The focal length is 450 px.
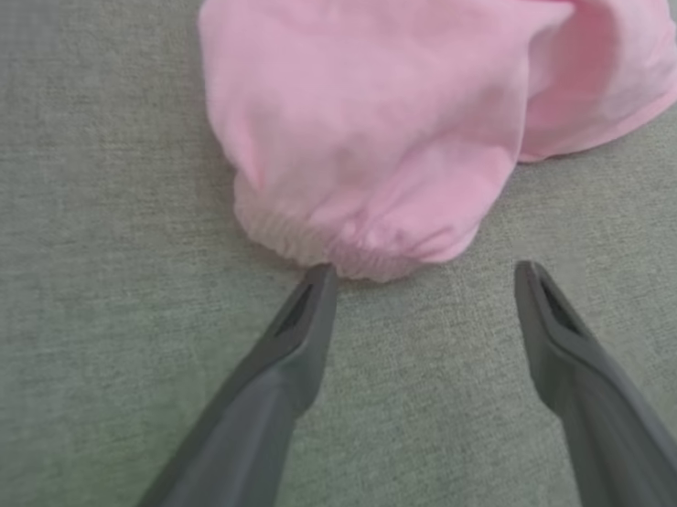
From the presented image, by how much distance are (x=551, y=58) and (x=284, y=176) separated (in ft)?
0.290

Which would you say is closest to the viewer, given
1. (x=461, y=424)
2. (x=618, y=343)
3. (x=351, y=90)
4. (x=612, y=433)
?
(x=612, y=433)

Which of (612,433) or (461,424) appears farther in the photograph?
(461,424)

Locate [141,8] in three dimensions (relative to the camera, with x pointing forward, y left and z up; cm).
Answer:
(15.9, 6.6, 8.3)

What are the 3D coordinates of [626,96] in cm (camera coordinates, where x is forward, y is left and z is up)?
(14.7, -10.4, 5.8)

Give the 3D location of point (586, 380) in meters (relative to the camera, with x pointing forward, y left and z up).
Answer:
(0.069, -0.041, -0.021)

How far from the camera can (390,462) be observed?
0.115 meters

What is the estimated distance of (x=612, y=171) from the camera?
188 mm

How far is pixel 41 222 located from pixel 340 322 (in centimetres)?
7.7

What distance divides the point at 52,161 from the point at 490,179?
11.7 cm

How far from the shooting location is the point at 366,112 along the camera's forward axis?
99 millimetres

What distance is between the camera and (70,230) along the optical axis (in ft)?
0.392

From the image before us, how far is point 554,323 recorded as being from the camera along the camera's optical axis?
0.080 meters

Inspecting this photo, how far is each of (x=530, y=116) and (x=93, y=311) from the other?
0.141 m

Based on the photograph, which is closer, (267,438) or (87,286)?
(267,438)

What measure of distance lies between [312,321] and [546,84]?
108 millimetres

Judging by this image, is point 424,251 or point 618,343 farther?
point 618,343

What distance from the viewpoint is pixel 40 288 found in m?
0.113

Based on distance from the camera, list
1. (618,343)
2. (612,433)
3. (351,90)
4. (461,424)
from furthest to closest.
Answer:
(618,343) > (461,424) > (351,90) > (612,433)

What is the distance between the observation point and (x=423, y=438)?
119 millimetres

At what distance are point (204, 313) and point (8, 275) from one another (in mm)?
43

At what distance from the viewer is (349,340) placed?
12.5 cm

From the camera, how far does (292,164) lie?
10.2 cm
